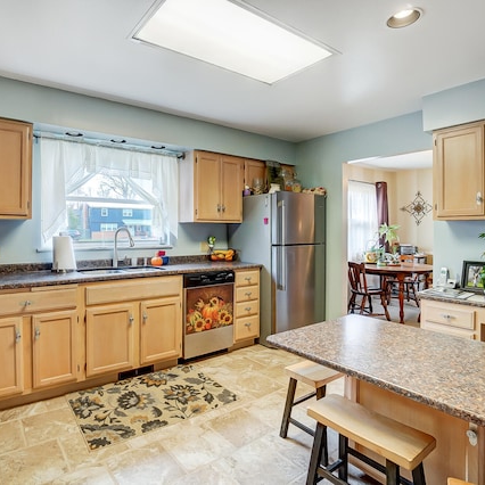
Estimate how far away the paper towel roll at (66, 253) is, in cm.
290.8
